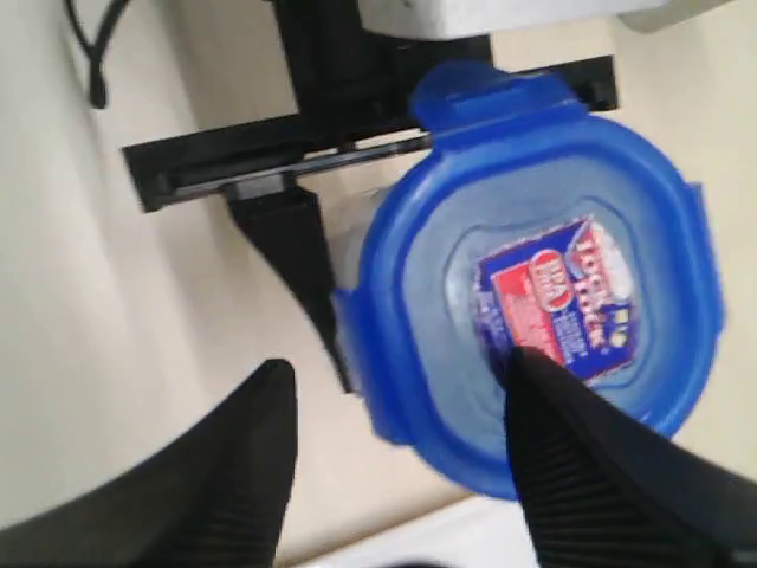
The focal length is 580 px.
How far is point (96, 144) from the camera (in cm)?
24.6
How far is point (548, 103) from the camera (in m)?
0.125
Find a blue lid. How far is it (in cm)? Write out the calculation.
Location: (542, 212)
Opposite edges: (464, 484), (605, 120)
Span in pixels = sqrt((605 - 464)^2 + (484 - 120)^2) = 390 px
Real span ≈ 8.2 cm
Depth = focal length * real span / span in pixels = 580 * 8.2 / 390 = 12.2 cm
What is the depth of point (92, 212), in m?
0.246
